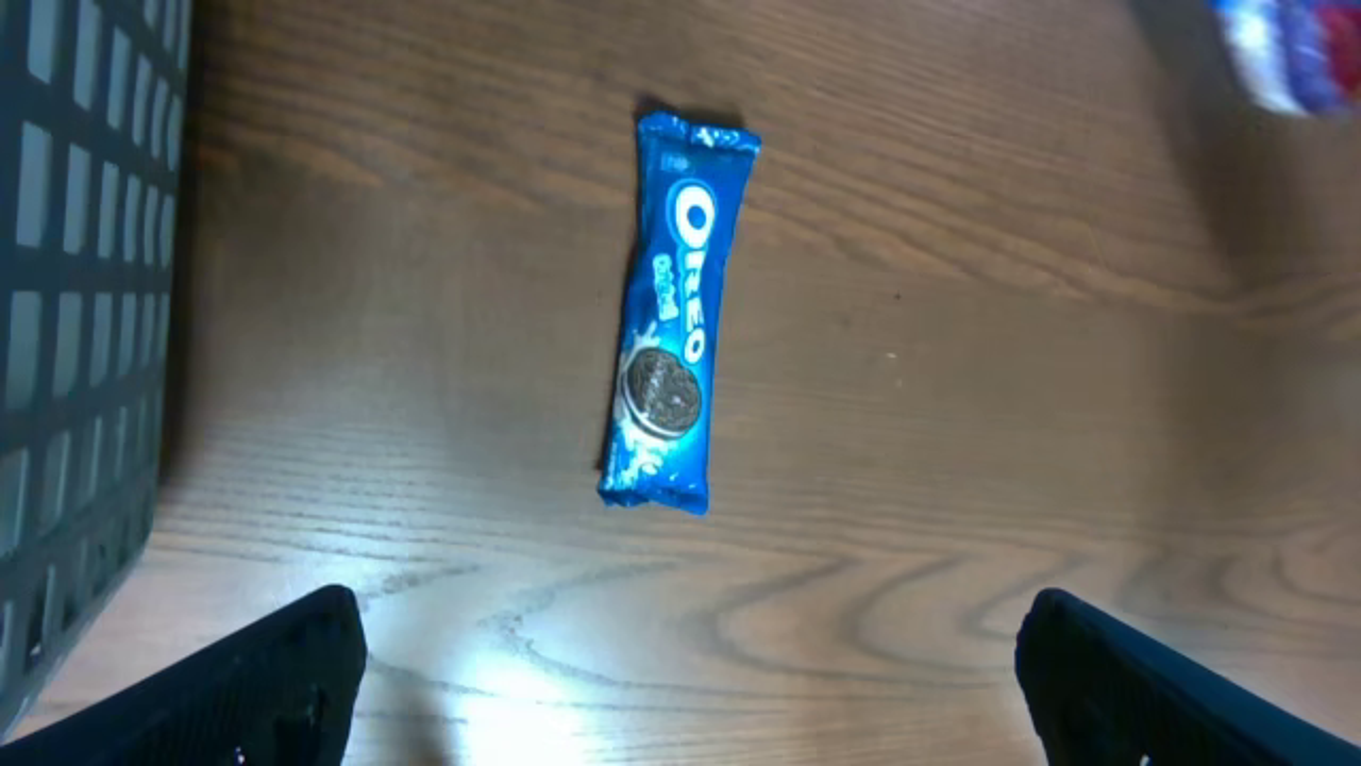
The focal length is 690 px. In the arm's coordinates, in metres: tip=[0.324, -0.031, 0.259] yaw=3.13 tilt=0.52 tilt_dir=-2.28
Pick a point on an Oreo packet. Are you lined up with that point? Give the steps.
Oreo packet: pixel (696, 158)
Going straight down, the gripper lands at: (498, 414)
Error right in the image: about 0.094 m
Error up in the image: about 0.129 m
Image right, in the arm's axes = (cos(yaw), sin(yaw)) = (cos(3.13), sin(3.13)) = (-1.000, 0.012)
Image up, in the arm's axes = (-sin(yaw), cos(yaw)) = (-0.012, -1.000)
Move = error right * image right + error up * image up = 0.094 * (-1.000, 0.012) + 0.129 * (-0.012, -1.000) = (-0.096, -0.128) m
New position = tip + move = (0.324, -0.031) + (-0.096, -0.128) = (0.228, -0.159) m
Distance to move = sqrt((-0.096)^2 + (-0.128)^2) = 0.160 m
Lined up (within 0.02 m)? 0.160 >= 0.02, so no
